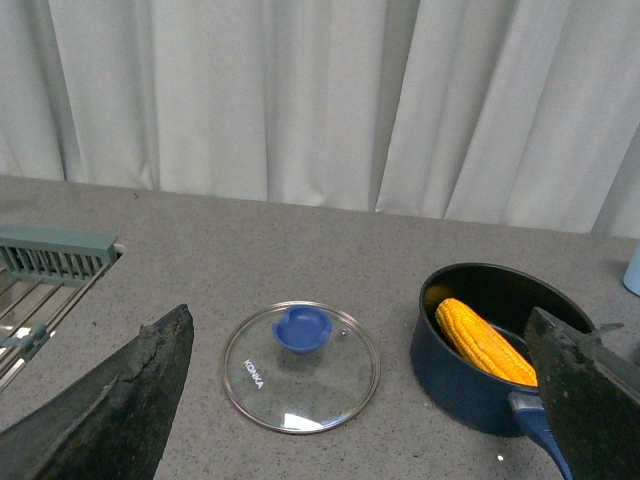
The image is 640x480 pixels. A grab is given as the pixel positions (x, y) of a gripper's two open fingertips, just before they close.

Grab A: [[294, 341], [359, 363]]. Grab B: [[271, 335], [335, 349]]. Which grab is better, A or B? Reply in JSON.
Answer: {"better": "B", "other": "finger_hits_object"}

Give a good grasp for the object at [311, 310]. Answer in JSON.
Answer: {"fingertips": [[263, 345], [339, 348]]}

